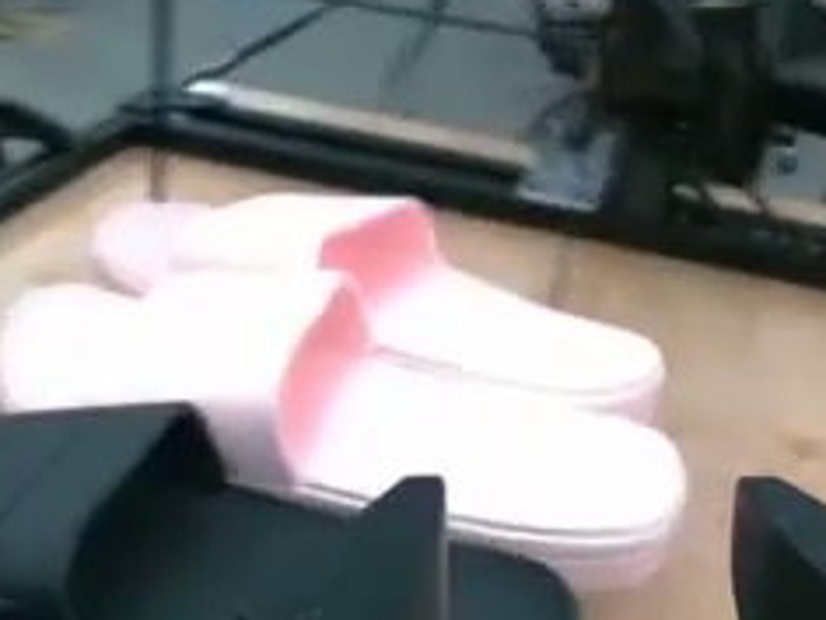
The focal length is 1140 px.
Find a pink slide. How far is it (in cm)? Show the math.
Location: (236, 345)
Edges: (23, 298), (681, 501)
Size in the image = √((681 - 23)² + (501 - 298)²) = 689 px
Physical size ≈ 23.7 cm
Distance from the camera = focal length · physical size / size in the image = 1140 · 23.7 / 689 = 39.2 cm
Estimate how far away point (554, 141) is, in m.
0.879
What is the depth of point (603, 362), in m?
0.442
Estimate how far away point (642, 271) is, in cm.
74.6
